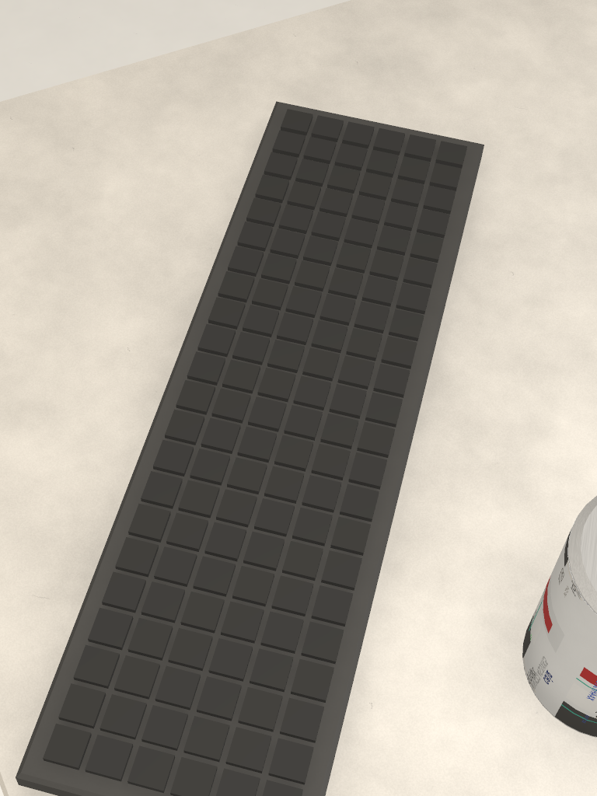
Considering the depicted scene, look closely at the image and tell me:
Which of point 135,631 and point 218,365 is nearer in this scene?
point 135,631

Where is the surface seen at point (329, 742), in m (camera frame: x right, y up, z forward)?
(0.014, -0.151, 0.566)

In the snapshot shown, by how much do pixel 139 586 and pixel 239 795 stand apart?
10.8cm

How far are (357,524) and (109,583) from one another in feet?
0.40

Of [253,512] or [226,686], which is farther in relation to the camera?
[253,512]

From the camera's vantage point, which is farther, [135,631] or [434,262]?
[434,262]

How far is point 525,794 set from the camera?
57.0 centimetres

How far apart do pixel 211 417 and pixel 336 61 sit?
0.30m

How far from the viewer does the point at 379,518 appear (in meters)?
0.63

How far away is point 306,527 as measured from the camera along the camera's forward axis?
622mm

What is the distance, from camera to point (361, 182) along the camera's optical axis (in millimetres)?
756

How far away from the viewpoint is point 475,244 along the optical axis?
0.75 meters

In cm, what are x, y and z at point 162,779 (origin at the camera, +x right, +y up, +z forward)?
(-5.8, -16.2, 55.1)

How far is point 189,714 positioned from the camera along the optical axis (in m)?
0.57

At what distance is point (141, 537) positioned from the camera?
2.030 ft

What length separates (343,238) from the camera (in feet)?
2.40

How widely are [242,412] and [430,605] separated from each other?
0.445 ft
